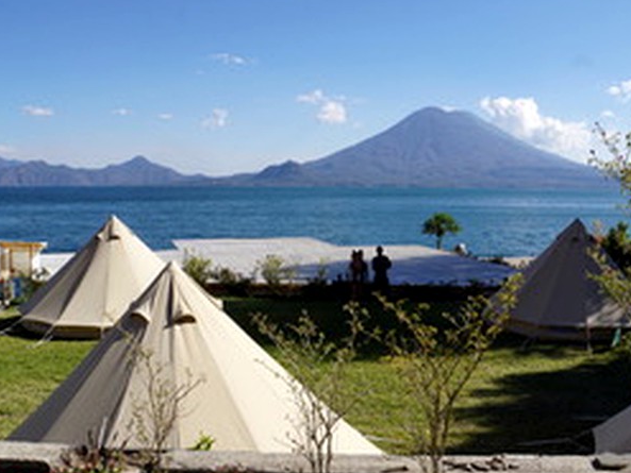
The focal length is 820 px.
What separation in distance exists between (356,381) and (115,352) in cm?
507

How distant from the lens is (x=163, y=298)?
6797mm

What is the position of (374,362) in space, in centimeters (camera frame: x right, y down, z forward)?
(87, 189, 1224)

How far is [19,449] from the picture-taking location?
4.82m

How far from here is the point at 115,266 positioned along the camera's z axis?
14.5 m

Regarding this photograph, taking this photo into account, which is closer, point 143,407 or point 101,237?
point 143,407

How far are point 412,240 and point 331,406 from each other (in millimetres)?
66808

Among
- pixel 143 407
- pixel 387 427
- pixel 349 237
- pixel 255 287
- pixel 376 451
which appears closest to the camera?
pixel 143 407

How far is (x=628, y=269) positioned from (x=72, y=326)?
35.6ft

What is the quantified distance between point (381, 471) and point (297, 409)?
2018 millimetres

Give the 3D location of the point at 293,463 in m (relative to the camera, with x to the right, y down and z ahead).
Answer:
(-0.13, 1.31, 4.73)

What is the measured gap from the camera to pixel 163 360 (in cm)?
647

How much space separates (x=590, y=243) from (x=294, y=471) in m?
10.9

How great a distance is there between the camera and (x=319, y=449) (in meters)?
4.36

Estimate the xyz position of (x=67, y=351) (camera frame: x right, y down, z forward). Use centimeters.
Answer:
(-391, 181, 1304)

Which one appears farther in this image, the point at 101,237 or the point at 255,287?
the point at 255,287

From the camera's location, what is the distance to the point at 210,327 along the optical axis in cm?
679

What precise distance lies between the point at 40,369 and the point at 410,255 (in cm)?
2000

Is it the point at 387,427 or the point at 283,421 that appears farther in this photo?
the point at 387,427

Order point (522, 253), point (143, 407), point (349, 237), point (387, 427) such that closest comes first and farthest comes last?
point (143, 407)
point (387, 427)
point (522, 253)
point (349, 237)

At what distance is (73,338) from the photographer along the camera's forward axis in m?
14.0

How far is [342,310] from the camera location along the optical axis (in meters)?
17.3

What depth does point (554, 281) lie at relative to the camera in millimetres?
14256
